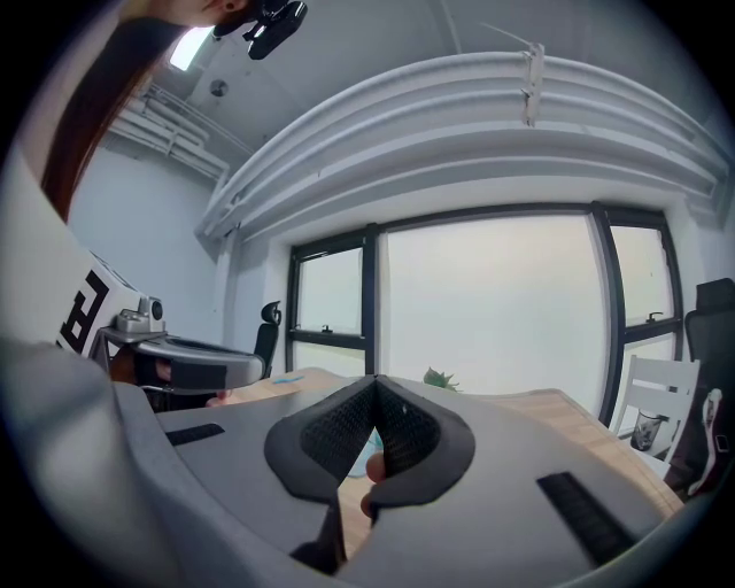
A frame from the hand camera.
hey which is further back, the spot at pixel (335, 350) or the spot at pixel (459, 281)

the spot at pixel (335, 350)

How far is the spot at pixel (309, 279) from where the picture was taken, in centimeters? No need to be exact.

163 centimetres

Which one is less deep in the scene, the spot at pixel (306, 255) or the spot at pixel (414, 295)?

the spot at pixel (414, 295)

